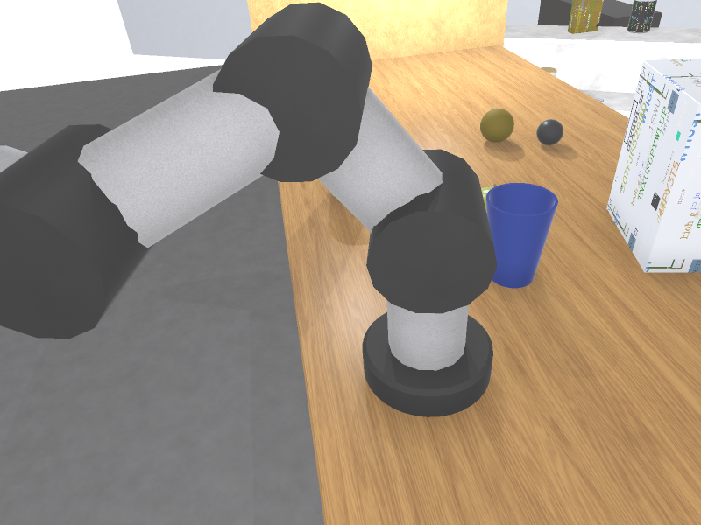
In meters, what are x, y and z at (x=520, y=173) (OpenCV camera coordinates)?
(0.264, -0.138, 0.808)

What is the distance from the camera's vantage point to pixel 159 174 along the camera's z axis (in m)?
0.293

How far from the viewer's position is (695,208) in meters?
0.538

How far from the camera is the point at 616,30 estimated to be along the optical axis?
1927 millimetres

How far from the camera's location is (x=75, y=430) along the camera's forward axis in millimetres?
1530

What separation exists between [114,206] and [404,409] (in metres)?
0.288

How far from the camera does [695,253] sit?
569mm

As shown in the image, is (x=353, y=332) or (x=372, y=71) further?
(x=372, y=71)

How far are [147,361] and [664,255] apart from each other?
159.2 centimetres

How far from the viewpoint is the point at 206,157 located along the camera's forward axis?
11.90 inches

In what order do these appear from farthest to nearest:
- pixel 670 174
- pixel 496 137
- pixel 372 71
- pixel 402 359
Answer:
pixel 372 71, pixel 496 137, pixel 670 174, pixel 402 359

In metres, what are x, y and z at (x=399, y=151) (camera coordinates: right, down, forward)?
(0.033, -0.075, 0.349)

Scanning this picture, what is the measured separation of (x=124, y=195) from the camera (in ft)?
0.945

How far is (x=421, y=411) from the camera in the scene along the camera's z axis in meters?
0.445

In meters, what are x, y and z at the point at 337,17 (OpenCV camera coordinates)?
(-0.009, -0.166, 0.352)

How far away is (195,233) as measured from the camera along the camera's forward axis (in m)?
2.396

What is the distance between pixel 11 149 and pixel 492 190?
43.9cm

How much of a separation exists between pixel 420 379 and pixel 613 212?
407 mm

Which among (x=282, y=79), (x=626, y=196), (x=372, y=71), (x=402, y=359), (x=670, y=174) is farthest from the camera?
(x=372, y=71)

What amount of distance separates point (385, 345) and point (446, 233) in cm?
16.4

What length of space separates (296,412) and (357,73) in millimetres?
1343

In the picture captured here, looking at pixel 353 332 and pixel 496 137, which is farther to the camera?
pixel 496 137
